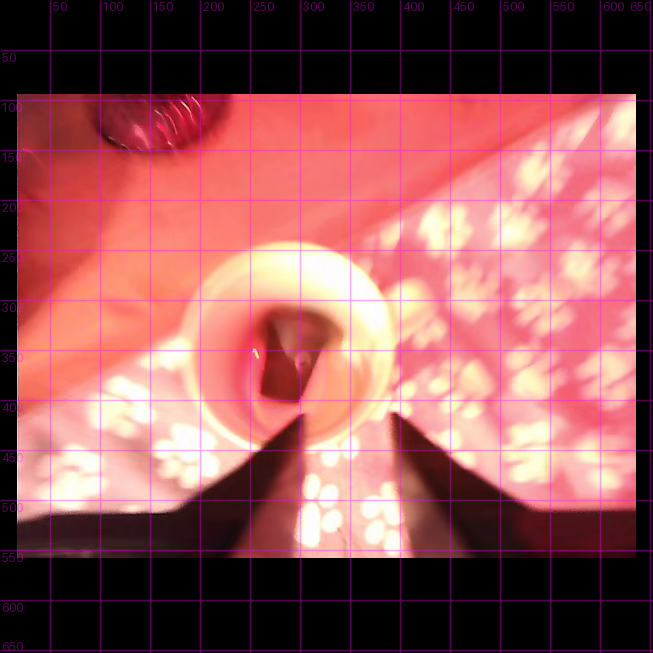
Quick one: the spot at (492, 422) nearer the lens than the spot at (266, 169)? Yep
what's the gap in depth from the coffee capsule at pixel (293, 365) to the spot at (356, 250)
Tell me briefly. Estimated 52 millimeters.
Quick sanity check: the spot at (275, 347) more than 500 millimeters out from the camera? Nope
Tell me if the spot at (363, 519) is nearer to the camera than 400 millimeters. Yep
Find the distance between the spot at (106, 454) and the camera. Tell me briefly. I'd say 274 millimeters.
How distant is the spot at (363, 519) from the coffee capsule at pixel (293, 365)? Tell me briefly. Straight line: 102 millimeters.
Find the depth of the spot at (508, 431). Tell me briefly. Roughly 279 millimeters.
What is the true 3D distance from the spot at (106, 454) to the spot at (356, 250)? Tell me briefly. 216 millimeters
